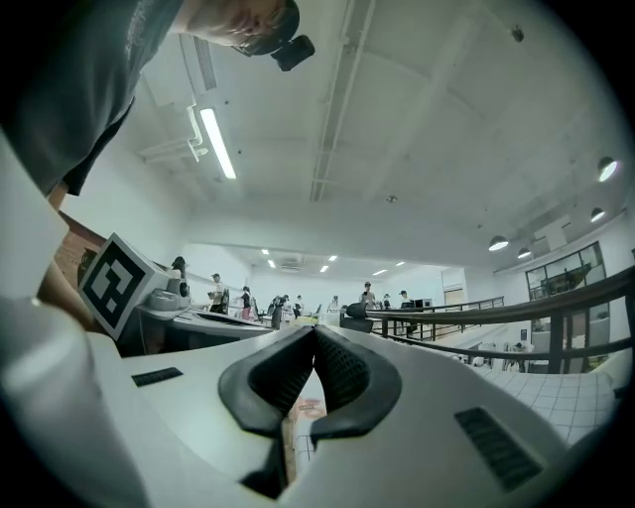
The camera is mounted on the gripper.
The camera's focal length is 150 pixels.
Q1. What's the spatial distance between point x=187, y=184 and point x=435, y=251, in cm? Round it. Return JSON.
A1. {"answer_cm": 660}

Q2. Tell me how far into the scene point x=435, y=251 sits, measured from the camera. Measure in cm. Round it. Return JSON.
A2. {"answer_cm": 346}

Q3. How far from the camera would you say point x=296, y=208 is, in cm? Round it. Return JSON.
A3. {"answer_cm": 341}

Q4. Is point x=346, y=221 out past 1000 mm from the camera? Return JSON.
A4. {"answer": true}

